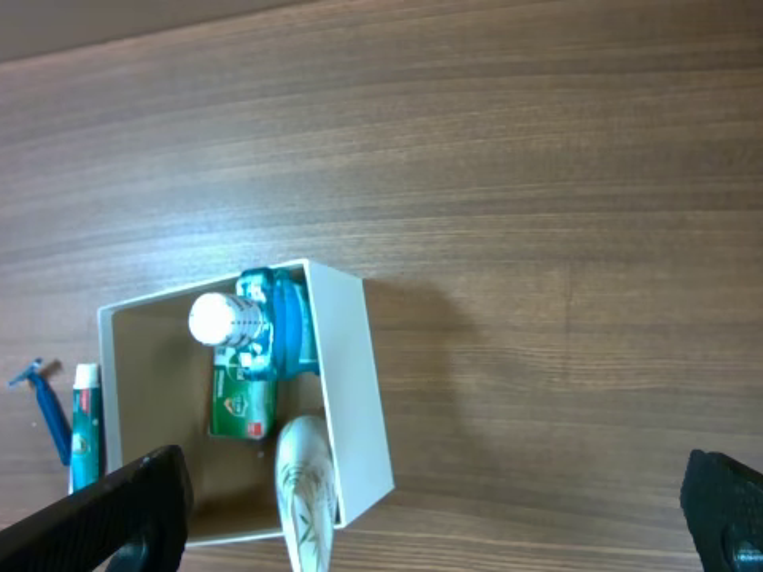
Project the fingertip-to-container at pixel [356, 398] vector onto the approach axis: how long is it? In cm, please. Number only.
25.3
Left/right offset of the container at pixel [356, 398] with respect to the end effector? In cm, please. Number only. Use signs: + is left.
7.3
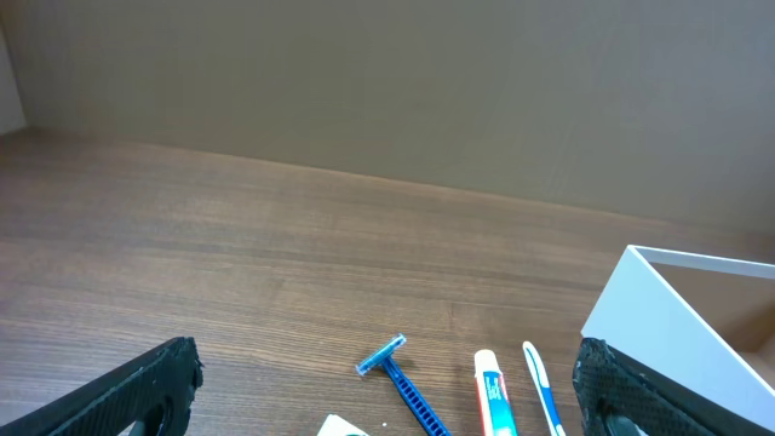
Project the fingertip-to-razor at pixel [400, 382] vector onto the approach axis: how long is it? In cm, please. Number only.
13.6
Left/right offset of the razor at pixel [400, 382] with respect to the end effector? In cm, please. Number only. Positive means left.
-0.9
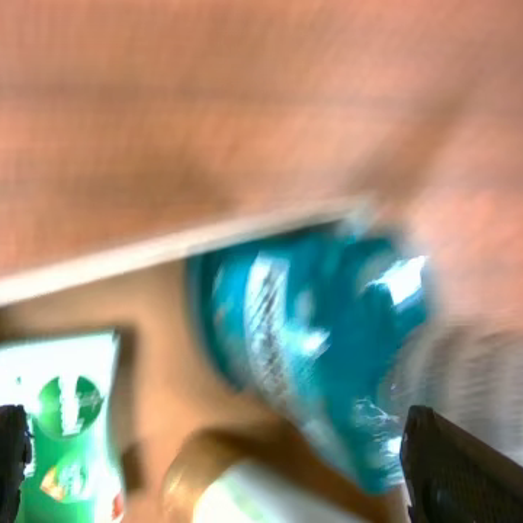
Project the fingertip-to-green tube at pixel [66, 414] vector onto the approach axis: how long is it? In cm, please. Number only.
7.7
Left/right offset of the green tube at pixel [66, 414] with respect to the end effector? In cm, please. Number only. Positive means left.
6.3
